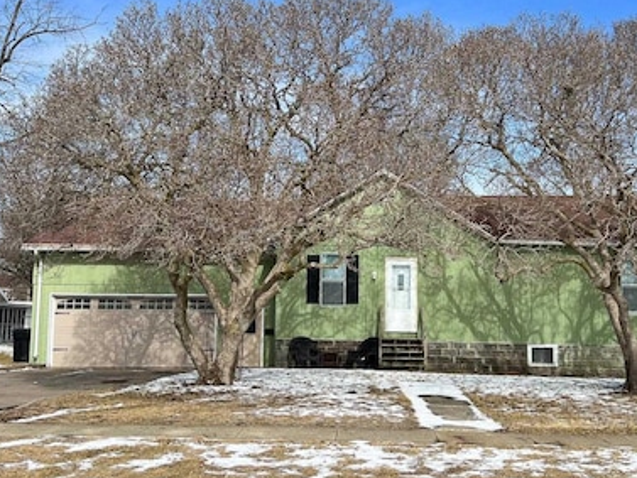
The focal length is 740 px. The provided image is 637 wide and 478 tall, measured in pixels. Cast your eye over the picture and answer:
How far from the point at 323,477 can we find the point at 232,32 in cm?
804

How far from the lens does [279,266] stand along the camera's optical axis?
13297mm

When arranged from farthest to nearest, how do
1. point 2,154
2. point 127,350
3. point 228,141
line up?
point 127,350 > point 2,154 > point 228,141

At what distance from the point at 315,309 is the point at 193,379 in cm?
487

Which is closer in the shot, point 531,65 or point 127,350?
point 531,65

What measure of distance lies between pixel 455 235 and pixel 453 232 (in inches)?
7.3

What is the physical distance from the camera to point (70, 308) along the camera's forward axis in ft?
66.9

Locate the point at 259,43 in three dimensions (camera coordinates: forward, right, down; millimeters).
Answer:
(12325, -973, -3246)

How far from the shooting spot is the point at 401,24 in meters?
13.3

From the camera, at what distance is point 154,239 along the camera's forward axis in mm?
11639

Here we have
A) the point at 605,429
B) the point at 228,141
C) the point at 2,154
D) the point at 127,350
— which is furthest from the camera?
the point at 127,350

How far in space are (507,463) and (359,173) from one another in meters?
6.05

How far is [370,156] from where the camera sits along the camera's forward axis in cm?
1227

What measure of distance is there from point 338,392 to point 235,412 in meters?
2.97

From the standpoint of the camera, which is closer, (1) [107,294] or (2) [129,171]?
(2) [129,171]

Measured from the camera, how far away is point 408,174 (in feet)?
40.8

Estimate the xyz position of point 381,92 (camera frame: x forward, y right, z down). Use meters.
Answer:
(12.97, 1.10, -2.58)

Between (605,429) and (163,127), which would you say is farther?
(163,127)

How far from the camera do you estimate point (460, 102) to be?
1346 centimetres

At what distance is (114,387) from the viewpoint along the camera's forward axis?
47.6 ft

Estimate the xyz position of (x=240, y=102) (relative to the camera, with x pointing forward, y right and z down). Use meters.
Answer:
(12.22, -1.27, -2.24)

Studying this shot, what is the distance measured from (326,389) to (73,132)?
6.21 metres

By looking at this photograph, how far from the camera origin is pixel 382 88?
12962 millimetres
